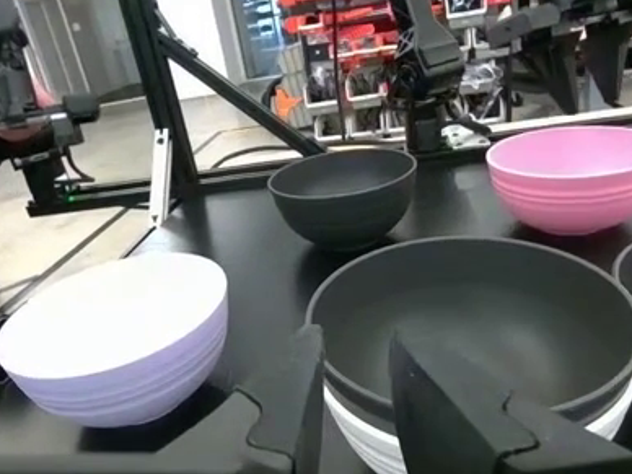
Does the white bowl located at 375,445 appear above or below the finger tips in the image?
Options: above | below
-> below
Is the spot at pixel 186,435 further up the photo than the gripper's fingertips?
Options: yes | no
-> no
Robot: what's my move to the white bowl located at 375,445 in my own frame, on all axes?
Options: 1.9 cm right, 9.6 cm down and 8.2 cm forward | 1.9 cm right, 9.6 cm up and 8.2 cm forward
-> 1.9 cm right, 9.6 cm down and 8.2 cm forward
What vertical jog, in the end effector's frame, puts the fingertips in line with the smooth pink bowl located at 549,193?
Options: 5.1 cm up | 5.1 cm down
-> 5.1 cm down
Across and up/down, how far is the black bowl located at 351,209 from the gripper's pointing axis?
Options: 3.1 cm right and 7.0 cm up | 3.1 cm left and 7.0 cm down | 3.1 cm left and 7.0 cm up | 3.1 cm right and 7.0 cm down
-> 3.1 cm right and 7.0 cm down
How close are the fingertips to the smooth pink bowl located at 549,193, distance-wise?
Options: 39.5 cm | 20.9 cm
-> 39.5 cm
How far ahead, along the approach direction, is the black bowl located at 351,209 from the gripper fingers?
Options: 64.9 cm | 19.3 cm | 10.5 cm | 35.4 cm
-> 35.4 cm
